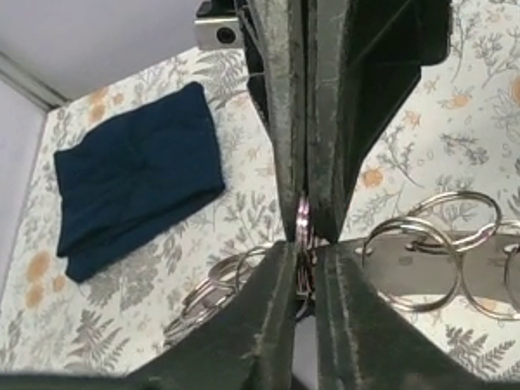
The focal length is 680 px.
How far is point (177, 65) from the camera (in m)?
0.869
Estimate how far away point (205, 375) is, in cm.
7.7
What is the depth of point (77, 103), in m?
0.956
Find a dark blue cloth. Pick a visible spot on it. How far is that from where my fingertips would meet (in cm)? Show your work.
Where the fingertips would meet: at (302, 258), depth ≈ 14.9 cm
Dark blue cloth: at (144, 172), depth ≈ 75.2 cm
Forward = object depth − fingertip depth = 75.2 − 14.9 = 60.3 cm
Right of the fingertips ≈ -19.1 cm
Down from the fingertips ≈ -2.0 cm
Distance = √(forward² + right² + down²) = √(60.3² + (-19.1)² + (-2.0)²) = 63.3 cm
